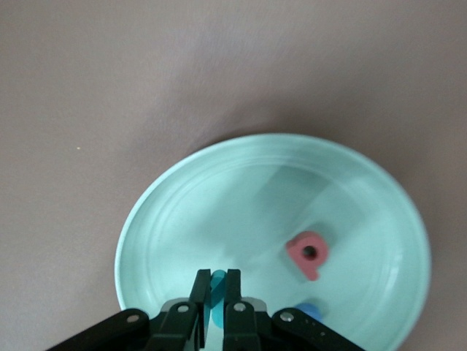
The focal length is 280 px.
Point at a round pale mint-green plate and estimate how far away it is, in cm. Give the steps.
Position in the image: (226, 208)
Opposite edges: (131, 210), (429, 258)
Size in pixels = sqrt((429 - 131)^2 + (258 - 210)^2) = 302 px
Actual size: about 18.1 cm
Distance from the camera = focal length * actual size / size in pixels = 280 * 18.1 / 302 = 16.8 cm
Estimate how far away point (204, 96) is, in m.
0.17
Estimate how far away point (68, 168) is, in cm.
18.4
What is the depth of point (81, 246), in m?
0.20
